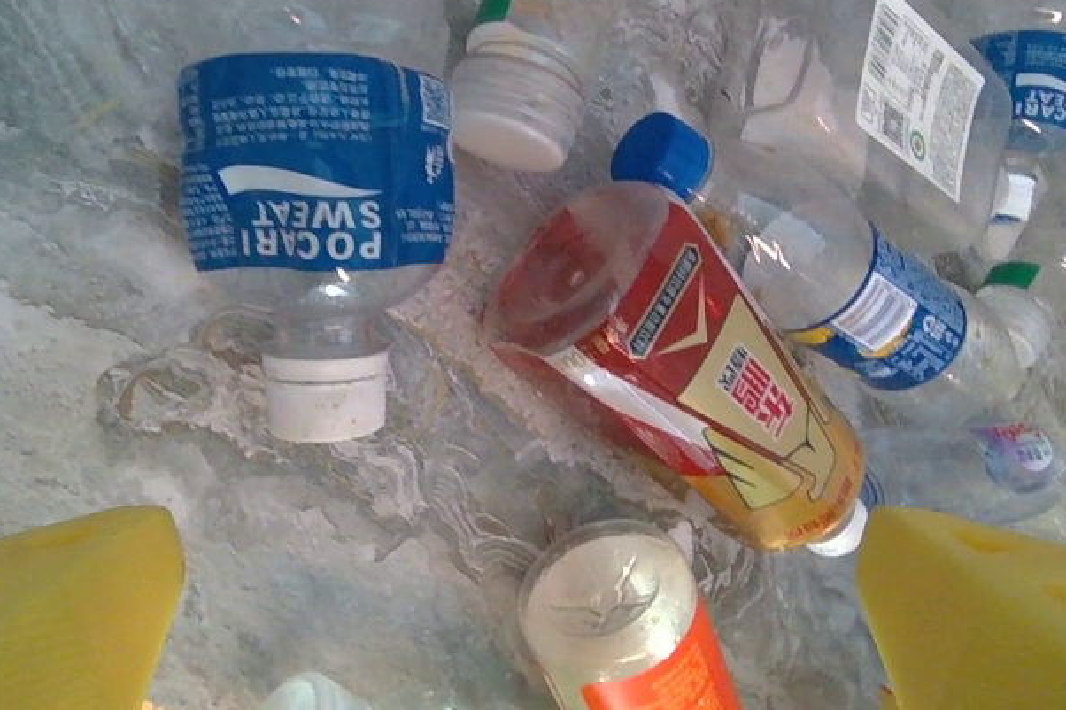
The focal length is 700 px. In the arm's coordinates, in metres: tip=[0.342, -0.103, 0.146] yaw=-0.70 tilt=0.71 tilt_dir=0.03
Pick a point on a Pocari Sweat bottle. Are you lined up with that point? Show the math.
Pocari Sweat bottle: at (316, 174)
Spot straight below the gripper: (322, 434)
Gap right in the picture ≈ -0.007 m
Gap up in the picture ≈ 0.060 m
Picture right, in the arm's axes = (cos(yaw), sin(yaw)) = (cos(-0.70), sin(-0.70)) = (0.765, -0.644)
Picture up, in the arm's axes = (-sin(yaw), cos(yaw)) = (0.644, 0.765)
Move = gap right × picture right + gap up × picture up = -0.007 × (0.765, -0.644) + 0.060 × (0.644, 0.765) = (0.033, 0.050) m
New position = tip + move = (0.342, -0.103) + (0.033, 0.050) = (0.375, -0.053) m
Length of the move = √(0.033² + 0.050²) = 0.060 m
Lined up (within 0.02 m)? 0.060 ≥ 0.02, so no
